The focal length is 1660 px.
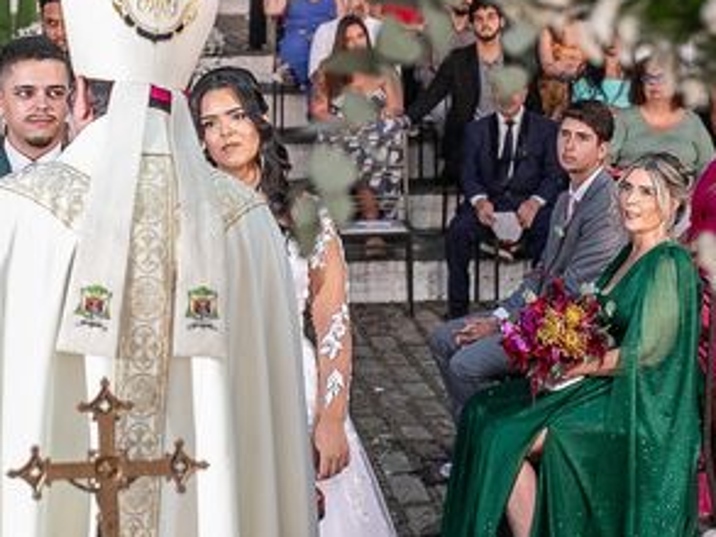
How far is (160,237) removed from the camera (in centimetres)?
423

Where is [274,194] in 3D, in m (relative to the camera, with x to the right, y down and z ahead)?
(-0.30, -0.27, 6.04)

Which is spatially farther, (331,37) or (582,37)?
(331,37)

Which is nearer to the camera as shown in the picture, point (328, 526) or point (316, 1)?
point (328, 526)

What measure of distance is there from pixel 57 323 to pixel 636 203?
9.61 feet

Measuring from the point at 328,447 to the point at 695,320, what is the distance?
173 cm

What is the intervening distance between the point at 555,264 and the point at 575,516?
1.42 m

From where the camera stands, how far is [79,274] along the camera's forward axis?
13.3 feet

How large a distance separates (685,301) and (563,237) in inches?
49.7

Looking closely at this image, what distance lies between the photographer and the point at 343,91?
3.00 m

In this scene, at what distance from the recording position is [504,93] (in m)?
2.79

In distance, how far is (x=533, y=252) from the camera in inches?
439

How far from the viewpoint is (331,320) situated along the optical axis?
5750mm

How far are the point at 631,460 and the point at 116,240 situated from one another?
309 centimetres

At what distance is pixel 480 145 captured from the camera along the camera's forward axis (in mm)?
10918

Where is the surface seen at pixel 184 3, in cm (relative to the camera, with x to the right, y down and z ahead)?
(-44, -68, 418)

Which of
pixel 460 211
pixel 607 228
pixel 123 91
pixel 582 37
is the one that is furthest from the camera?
pixel 460 211

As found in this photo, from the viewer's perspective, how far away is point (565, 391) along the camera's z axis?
6.67 m

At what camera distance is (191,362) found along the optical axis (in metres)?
4.39

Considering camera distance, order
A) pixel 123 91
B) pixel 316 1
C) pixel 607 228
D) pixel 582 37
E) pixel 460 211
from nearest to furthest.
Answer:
1. pixel 582 37
2. pixel 123 91
3. pixel 607 228
4. pixel 460 211
5. pixel 316 1

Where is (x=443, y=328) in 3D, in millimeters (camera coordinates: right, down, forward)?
(409, 286, 8133)

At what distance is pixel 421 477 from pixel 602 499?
176 centimetres
